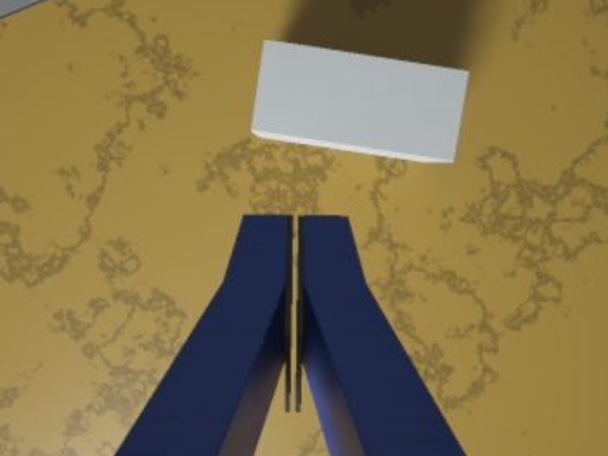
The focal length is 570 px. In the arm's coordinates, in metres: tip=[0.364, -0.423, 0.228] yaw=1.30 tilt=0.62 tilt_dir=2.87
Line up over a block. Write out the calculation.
Block: pixel (359, 103)
Spot straight below the gripper: (296, 200)
Gap right in the image ~ 0.025 m
Gap up in the image ~ 0.042 m
Image right, in the arm's axes = (cos(yaw), sin(yaw)) = (cos(1.30), sin(1.30)) = (0.267, 0.964)
Image up, in the arm's axes = (-sin(yaw), cos(yaw)) = (-0.964, 0.267)
Move = gap right * image right + gap up * image up = 0.025 * (0.267, 0.964) + 0.042 * (-0.964, 0.267) = (-0.034, 0.035) m
New position = tip + move = (0.364, -0.423) + (-0.034, 0.035) = (0.330, -0.388) m
Length of the move = sqrt((-0.034)**2 + 0.035**2) = 0.049 m
Lined up before the move (within 0.02 m)? 0.049 >= 0.02, so no
